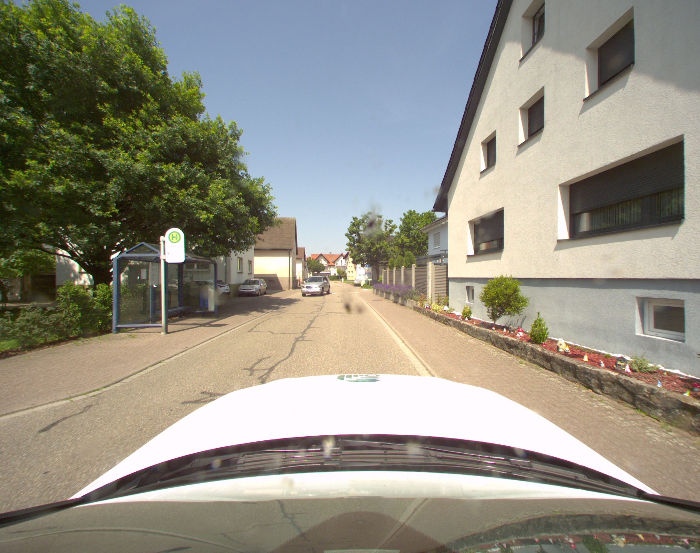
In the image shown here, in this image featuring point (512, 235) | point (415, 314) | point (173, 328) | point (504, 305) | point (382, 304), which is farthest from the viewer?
point (382, 304)

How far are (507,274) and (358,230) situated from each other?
30528 millimetres

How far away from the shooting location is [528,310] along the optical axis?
6551mm

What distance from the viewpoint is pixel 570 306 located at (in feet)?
17.8

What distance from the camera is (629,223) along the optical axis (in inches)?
180

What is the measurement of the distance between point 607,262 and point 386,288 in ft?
42.8

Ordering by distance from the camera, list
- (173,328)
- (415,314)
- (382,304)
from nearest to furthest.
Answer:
1. (173,328)
2. (415,314)
3. (382,304)

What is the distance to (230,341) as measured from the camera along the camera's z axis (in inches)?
266

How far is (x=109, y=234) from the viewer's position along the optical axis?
8.38 metres

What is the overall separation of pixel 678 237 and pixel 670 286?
0.70 meters

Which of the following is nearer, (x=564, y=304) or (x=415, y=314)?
(x=564, y=304)

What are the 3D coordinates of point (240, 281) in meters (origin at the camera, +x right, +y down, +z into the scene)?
(-10.47, 0.59, 24.01)

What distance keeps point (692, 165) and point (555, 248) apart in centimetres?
238

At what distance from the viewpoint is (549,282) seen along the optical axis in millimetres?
5915

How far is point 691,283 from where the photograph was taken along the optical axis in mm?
3571

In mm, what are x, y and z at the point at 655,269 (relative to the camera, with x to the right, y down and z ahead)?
(4550, -86, 3966)

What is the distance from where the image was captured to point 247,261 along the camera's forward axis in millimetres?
26621

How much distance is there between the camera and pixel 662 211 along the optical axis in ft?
13.9

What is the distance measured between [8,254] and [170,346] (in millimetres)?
5466

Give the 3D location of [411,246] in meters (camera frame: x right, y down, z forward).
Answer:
(9.23, -4.62, 42.95)

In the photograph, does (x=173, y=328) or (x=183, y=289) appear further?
(x=183, y=289)

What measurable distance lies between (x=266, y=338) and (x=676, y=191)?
320 inches
